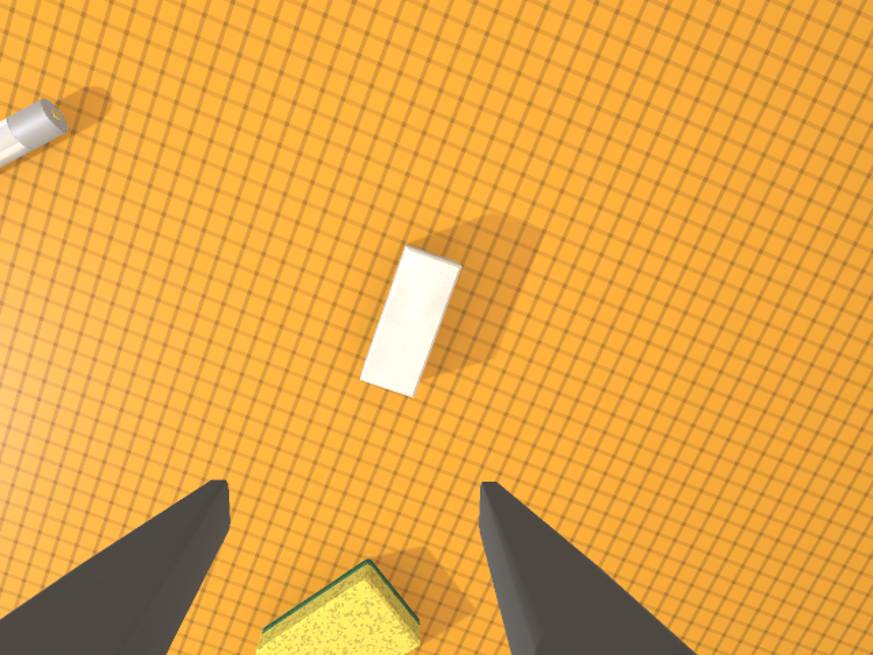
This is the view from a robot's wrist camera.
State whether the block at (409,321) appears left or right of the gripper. right
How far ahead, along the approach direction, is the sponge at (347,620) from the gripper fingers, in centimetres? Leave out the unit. 20.2
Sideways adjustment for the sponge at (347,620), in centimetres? left by 2.1
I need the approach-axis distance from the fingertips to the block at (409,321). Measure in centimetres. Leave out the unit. 19.6
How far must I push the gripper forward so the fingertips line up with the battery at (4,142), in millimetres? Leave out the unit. 213
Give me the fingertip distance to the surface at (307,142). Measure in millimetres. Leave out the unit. 264
